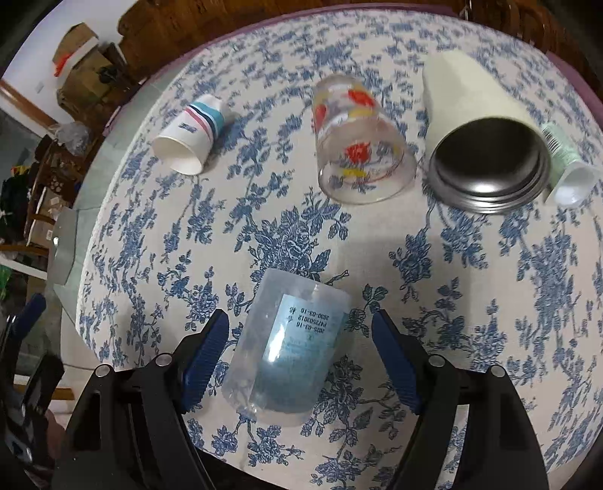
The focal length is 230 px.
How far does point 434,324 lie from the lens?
132mm

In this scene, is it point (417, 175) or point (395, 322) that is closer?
point (395, 322)

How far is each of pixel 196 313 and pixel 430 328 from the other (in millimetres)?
190

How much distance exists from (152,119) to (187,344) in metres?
0.522

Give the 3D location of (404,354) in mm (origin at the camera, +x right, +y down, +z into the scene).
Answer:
(38, 36, 72)

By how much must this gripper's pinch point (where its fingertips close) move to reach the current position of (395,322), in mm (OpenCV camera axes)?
(62, 9, 11)

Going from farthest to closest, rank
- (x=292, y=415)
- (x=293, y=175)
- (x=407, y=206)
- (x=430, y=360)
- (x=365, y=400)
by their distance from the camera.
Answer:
1. (x=293, y=175)
2. (x=407, y=206)
3. (x=365, y=400)
4. (x=292, y=415)
5. (x=430, y=360)

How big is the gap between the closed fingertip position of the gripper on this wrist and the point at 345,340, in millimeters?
41

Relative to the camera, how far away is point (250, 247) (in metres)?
0.190

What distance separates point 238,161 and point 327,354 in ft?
0.668

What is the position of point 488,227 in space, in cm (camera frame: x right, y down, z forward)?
(14.4, -2.0, 13.3)

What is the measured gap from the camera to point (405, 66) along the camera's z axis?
201 mm

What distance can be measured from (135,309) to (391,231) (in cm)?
28.1

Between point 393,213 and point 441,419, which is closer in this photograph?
point 441,419

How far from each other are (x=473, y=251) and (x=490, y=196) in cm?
4.6

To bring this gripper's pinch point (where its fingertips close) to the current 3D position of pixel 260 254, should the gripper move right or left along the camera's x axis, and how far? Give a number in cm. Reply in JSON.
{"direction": "left", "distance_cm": 3.3}

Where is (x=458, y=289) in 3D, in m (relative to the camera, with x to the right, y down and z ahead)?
(0.108, 0.024, 0.132)

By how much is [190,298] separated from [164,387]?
15.2 centimetres

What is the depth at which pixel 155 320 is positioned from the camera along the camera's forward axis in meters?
0.205

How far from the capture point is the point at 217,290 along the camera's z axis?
189 mm

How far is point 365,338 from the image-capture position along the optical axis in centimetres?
14.4

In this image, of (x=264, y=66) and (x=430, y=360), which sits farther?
(x=264, y=66)

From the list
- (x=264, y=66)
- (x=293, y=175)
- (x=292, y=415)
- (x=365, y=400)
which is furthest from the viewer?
(x=264, y=66)

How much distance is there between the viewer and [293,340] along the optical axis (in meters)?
0.106

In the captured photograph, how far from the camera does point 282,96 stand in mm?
240

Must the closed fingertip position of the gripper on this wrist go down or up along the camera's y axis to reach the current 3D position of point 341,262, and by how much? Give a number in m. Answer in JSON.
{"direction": "up", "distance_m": 0.031}

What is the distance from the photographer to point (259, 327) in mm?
112
